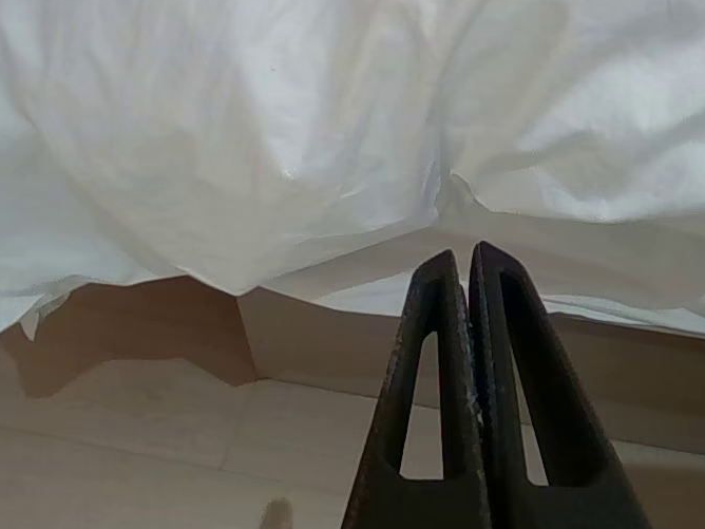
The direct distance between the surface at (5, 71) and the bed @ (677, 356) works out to 598 mm.
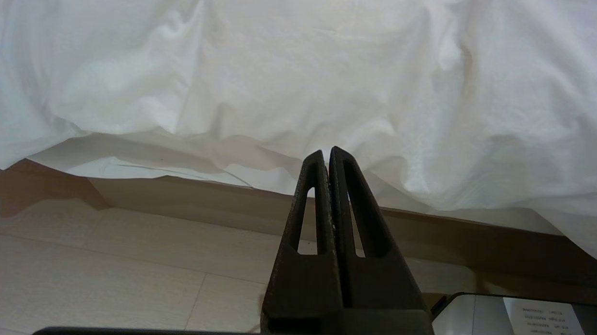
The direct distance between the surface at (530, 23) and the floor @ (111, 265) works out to 895 mm.
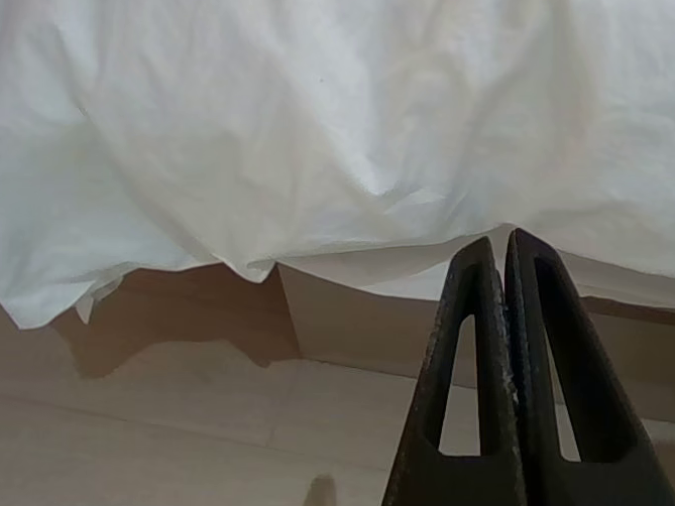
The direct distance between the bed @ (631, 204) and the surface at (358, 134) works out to 168 mm.
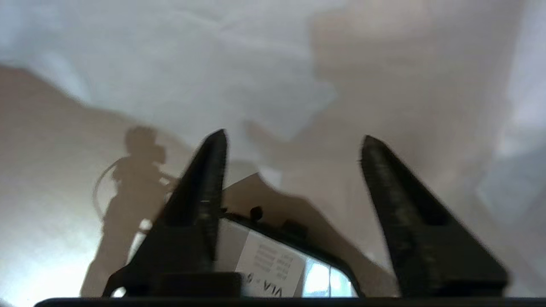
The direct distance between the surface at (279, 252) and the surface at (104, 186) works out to 655 mm.
